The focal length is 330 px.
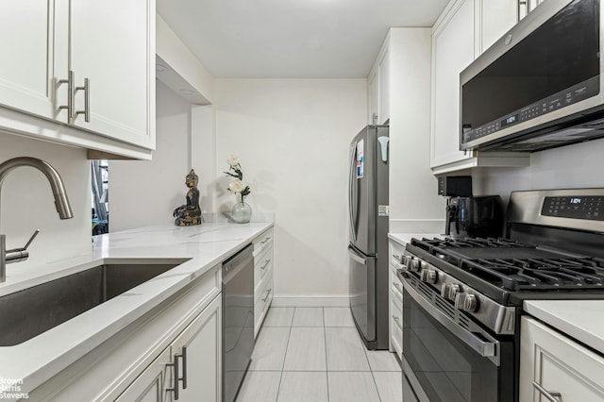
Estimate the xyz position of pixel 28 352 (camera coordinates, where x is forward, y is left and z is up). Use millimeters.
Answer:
(544, 453, -251)

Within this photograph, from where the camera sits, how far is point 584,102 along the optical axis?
99cm

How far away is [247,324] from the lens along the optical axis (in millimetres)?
2131

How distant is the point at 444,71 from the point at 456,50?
0.20 metres

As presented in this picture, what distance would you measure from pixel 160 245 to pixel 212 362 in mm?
671

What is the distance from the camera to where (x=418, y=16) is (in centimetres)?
236

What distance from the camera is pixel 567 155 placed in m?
1.47

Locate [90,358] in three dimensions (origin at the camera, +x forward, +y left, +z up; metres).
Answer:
(0.63, 0.41, -0.30)

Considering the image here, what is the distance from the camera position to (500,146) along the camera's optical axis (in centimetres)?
165

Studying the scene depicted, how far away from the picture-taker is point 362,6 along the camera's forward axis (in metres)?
2.22

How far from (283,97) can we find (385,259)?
2076 millimetres

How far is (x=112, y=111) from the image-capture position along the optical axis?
3.79 ft

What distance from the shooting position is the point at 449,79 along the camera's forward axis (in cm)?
216

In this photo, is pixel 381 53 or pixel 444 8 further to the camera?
pixel 381 53

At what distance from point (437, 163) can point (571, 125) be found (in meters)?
1.17

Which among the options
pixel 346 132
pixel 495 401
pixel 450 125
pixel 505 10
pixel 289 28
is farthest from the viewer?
pixel 346 132

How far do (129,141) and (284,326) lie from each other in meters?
2.27

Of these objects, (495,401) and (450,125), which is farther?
(450,125)

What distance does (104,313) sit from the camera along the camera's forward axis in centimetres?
73

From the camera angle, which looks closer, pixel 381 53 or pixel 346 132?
pixel 381 53

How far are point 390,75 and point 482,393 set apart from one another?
2228 mm

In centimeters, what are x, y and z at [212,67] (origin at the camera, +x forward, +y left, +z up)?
(326, 89, 133)

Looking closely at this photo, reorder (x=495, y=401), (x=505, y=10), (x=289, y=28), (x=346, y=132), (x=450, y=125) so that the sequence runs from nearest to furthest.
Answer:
(x=495, y=401), (x=505, y=10), (x=450, y=125), (x=289, y=28), (x=346, y=132)
